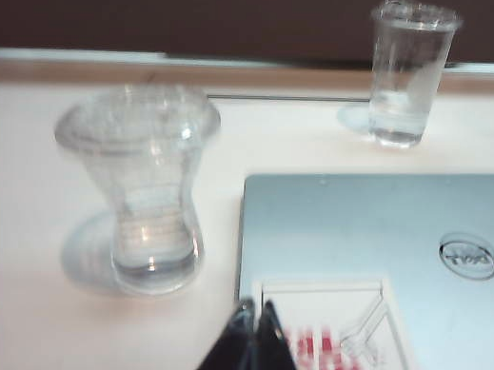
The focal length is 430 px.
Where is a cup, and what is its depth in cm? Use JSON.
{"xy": [413, 31], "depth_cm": 43.0}
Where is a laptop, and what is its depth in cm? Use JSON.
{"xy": [484, 260], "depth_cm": 31.2}
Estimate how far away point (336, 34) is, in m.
0.698
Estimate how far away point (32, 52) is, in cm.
68.7
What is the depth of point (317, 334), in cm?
25.0
